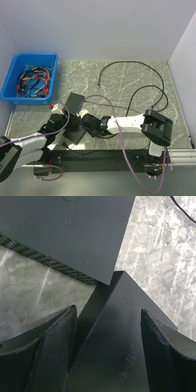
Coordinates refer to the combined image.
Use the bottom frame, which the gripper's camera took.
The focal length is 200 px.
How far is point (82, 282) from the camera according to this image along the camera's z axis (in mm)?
160

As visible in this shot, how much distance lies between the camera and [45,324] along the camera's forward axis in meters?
0.111

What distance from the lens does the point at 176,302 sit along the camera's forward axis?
0.244 meters

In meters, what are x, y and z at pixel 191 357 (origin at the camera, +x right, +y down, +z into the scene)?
(0.028, 0.019, 0.057)

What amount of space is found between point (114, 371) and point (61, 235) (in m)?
0.108

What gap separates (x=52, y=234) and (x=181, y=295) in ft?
0.638

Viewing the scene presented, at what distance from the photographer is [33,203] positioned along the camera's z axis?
0.110 meters

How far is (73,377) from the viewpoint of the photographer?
133 millimetres

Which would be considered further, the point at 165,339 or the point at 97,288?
the point at 97,288

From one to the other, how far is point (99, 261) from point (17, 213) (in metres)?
0.058

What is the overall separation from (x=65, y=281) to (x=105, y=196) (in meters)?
0.069

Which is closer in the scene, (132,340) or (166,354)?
(166,354)

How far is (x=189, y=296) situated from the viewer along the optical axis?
26.3cm

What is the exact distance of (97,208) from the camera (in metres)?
0.135

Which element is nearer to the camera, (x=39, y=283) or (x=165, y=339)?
(x=165, y=339)

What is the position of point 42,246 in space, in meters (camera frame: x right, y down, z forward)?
(-0.031, -0.027, 0.114)

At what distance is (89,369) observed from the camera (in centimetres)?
14.0

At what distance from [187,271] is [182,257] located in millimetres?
24

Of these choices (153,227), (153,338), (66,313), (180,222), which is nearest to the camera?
(153,338)

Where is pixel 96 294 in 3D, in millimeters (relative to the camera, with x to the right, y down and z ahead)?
(-1, 0, 162)

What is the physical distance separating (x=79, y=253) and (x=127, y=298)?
0.055m

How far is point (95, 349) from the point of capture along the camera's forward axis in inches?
5.62

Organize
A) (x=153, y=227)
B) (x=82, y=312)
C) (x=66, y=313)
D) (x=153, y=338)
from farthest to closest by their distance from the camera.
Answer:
1. (x=153, y=227)
2. (x=82, y=312)
3. (x=66, y=313)
4. (x=153, y=338)
